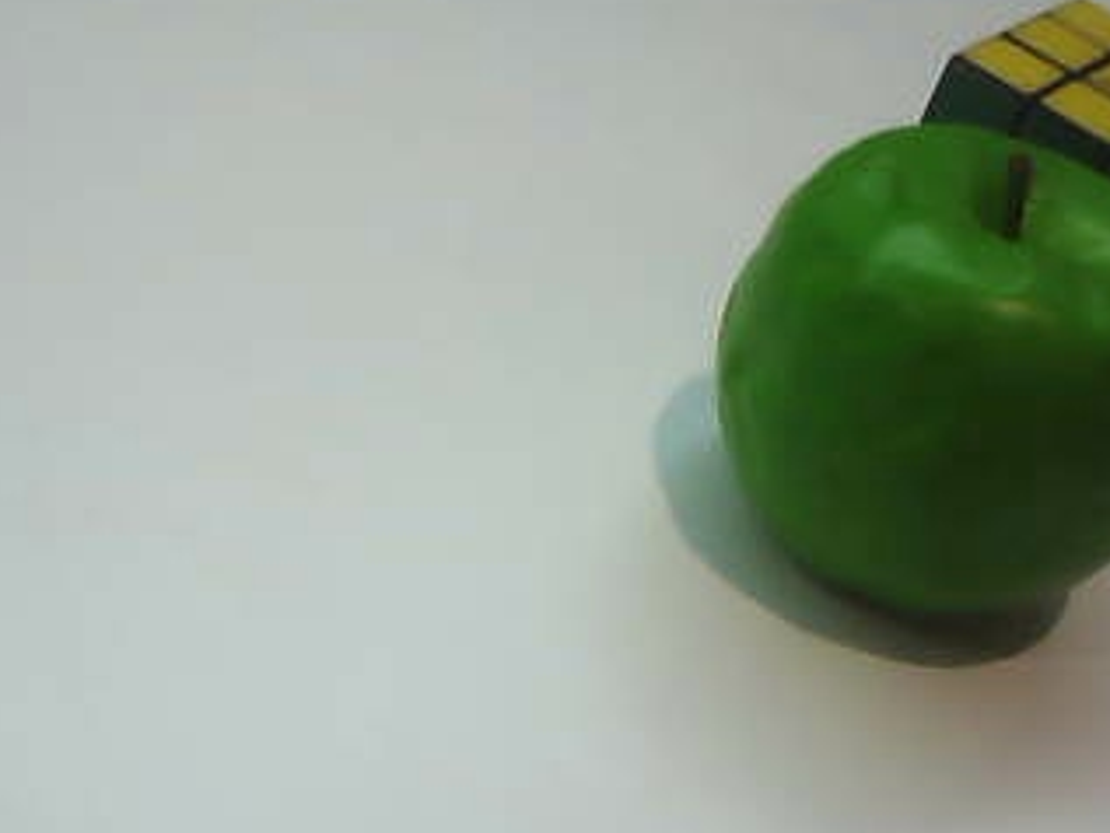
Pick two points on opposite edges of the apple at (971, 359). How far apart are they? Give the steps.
Actual span: about 8.2 cm
Edges: (842, 585), (1082, 166)
Apparent span = sqrt((1082 - 842)^2 + (585 - 166)^2) = 483 px
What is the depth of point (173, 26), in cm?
37.3
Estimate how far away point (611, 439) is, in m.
0.302
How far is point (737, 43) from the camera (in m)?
0.429
